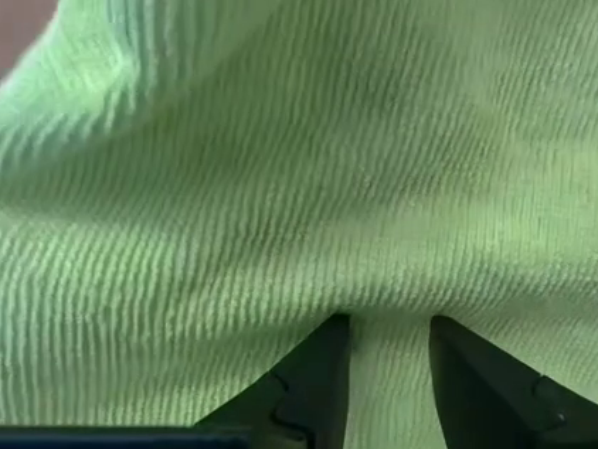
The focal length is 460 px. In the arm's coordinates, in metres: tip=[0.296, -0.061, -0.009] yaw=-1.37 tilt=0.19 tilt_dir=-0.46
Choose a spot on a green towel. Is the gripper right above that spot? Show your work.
Green towel: at (390, 371)
Going straight down, the gripper lands at: (395, 332)
Offset right in the picture ≈ -0.001 m
Offset up in the picture ≈ -0.010 m
Picture right, in the arm's axes = (cos(yaw), sin(yaw)) = (cos(-1.37), sin(-1.37)) = (0.199, -0.980)
Picture up, in the arm's axes = (-sin(yaw), cos(yaw)) = (0.980, 0.199)
Move = offset right × picture right + offset up × picture up = -0.001 × (0.199, -0.980) + (-0.010) × (0.980, 0.199) = (-0.010, -0.001) m
New position = tip + move = (0.296, -0.061) + (-0.010, -0.001) = (0.286, -0.062) m
Distance to move = √((-0.010)² + (-0.001)²) = 0.010 m
Lined up (within 0.02 m)? 0.010 < 0.02, so yes
